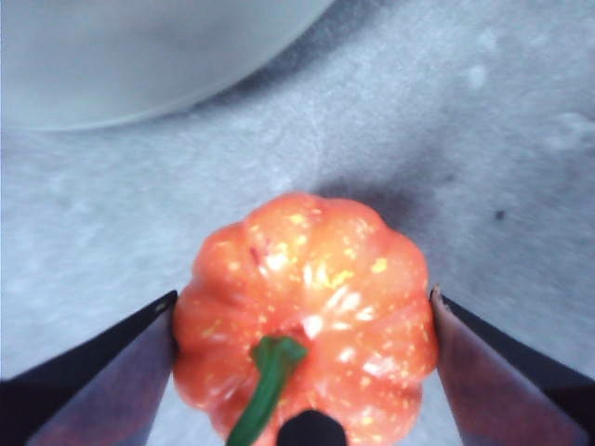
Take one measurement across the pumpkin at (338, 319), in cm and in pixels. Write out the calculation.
Real span: about 6.9 cm
Edge pixels: (174, 319), (431, 319)
Apparent span = 431 - 174 = 257 px
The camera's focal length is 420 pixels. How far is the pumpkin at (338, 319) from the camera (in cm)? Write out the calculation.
Distance = focal length * real span / apparent span = 420 * 6.9 / 257 = 11.3 cm
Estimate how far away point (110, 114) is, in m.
0.14
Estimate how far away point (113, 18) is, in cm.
16.6
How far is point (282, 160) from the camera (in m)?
0.17
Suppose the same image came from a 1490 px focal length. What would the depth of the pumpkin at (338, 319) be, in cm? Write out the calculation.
Distance = focal length * real span / apparent span = 1490 * 6.9 / 257 = 40.0 cm
